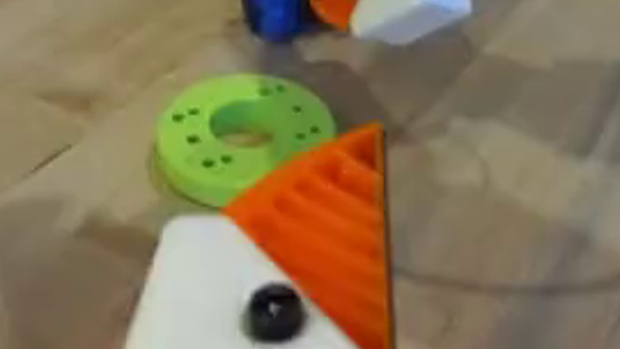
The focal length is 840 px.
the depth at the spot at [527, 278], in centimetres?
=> approx. 37.5 centimeters
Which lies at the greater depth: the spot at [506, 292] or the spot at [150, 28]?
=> the spot at [150, 28]
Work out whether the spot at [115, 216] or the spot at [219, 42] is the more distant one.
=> the spot at [219, 42]
